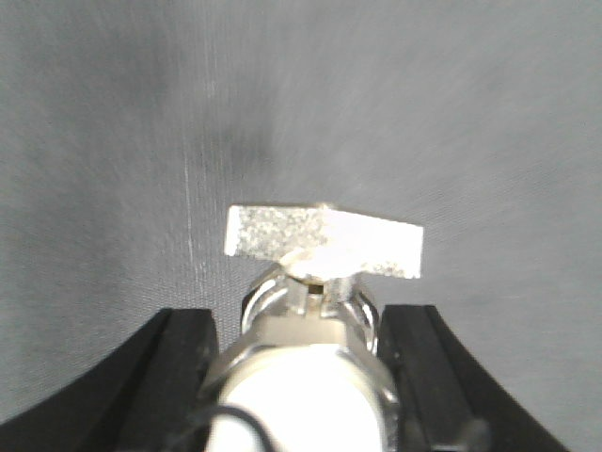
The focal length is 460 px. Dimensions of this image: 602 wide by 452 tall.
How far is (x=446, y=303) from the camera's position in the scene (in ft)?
0.876

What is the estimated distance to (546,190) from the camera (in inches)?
10.40

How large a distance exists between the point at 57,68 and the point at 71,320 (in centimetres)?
13.9

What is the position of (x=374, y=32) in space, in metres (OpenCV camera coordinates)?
(0.047, -0.095, 0.255)

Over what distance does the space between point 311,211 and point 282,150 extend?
0.156m

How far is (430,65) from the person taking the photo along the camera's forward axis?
0.257m

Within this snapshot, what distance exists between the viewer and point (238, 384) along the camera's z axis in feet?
0.269

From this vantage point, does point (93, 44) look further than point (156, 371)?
Yes

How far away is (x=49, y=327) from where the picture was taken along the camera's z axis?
261mm

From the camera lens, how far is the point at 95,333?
0.861 feet

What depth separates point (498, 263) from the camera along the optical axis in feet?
0.874

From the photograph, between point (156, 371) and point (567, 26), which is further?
point (567, 26)

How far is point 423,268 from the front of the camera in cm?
26.5

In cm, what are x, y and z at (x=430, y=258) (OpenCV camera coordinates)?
(8.0, 3.0, 26.5)

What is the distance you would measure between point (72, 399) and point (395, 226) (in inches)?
3.08

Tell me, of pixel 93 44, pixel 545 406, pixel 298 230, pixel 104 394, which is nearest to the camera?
pixel 104 394

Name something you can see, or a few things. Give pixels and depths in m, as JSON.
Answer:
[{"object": "shiny metal valve", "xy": [323, 243], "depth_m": 0.106}]

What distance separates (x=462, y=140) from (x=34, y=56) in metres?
0.238
